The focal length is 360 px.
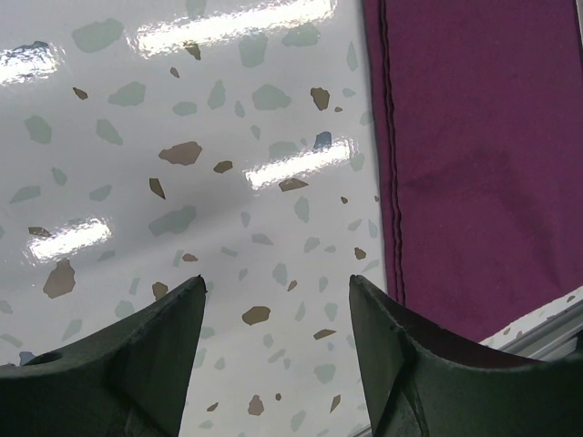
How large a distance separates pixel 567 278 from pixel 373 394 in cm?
36.1

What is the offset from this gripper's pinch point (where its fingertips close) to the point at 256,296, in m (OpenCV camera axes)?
(-0.018, 0.024, 0.081)

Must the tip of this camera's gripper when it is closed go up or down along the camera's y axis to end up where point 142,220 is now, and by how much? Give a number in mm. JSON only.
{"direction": "up", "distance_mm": 25}

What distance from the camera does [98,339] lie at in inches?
3.32

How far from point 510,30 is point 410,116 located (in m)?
0.094

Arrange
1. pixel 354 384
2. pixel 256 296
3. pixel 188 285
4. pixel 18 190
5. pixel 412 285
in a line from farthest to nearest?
pixel 354 384, pixel 412 285, pixel 256 296, pixel 18 190, pixel 188 285

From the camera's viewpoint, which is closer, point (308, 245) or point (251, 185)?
point (251, 185)

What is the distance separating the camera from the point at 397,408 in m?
0.084

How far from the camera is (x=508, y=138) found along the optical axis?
262 millimetres

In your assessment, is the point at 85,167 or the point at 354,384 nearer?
the point at 85,167

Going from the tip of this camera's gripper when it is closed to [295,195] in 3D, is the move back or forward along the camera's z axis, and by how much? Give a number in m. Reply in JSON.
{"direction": "forward", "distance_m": 0.067}

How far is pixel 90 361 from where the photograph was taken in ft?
0.221

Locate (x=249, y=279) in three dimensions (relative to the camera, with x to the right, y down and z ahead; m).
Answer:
(-0.030, 0.036, 0.223)

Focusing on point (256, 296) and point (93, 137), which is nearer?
point (93, 137)

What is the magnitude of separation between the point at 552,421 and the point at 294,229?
0.613 ft

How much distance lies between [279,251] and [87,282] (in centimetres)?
10.7

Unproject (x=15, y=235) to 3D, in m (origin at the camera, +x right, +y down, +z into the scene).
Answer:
(-0.133, 0.007, 0.165)

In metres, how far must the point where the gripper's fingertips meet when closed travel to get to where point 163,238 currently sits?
0.080

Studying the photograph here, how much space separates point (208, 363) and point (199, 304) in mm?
112

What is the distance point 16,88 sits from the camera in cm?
14.8

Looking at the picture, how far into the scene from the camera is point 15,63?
0.145m

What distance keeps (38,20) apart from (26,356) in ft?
0.536

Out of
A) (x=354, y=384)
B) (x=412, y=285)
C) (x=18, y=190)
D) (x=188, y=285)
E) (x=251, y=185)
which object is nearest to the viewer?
(x=188, y=285)

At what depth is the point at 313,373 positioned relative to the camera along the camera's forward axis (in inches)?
10.76

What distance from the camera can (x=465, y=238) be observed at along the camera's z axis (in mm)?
282

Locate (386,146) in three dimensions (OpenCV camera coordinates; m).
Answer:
(0.056, -0.047, 0.223)

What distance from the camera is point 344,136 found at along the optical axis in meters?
0.215
